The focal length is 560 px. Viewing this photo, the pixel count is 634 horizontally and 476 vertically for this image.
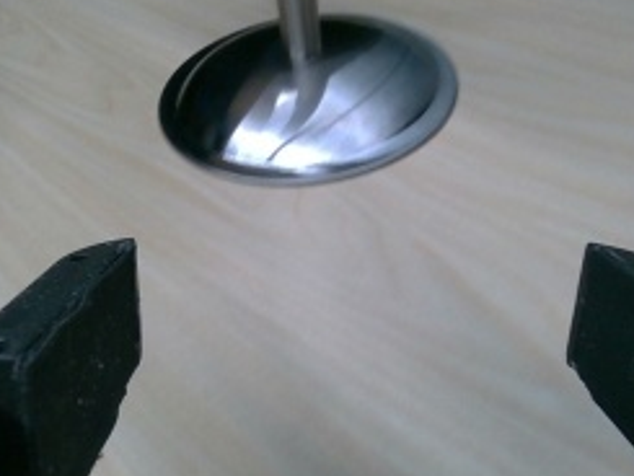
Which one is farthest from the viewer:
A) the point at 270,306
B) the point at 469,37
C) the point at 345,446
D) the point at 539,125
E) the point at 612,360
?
the point at 469,37

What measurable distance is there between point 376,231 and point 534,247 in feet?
0.184

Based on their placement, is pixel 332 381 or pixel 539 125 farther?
pixel 539 125

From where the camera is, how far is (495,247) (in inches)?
8.00

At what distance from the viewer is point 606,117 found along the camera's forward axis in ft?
0.811

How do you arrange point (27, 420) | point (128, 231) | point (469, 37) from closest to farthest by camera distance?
point (27, 420)
point (128, 231)
point (469, 37)

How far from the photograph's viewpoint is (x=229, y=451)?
16.0 cm

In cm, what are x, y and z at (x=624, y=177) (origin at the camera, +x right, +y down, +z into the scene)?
(12.0, -2.4, 22.1)

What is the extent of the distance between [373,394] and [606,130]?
0.519 ft

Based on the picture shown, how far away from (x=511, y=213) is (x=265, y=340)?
10.4 cm

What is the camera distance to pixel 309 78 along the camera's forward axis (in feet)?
0.880

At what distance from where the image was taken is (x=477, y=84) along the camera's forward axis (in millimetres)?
272

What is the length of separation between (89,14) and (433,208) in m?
0.278

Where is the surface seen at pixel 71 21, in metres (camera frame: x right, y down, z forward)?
(-0.160, -0.141, 0.357)

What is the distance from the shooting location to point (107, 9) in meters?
0.366

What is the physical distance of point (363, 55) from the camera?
27.9 centimetres

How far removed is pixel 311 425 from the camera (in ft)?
0.536

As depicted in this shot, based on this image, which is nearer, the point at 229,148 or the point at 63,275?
the point at 63,275

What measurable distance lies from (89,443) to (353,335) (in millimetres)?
115

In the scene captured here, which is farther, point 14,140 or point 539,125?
point 14,140

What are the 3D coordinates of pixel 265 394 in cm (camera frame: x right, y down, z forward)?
(-1.6, 4.7, 17.1)

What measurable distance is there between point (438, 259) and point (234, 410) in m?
0.087

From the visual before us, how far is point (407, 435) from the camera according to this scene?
0.159 m
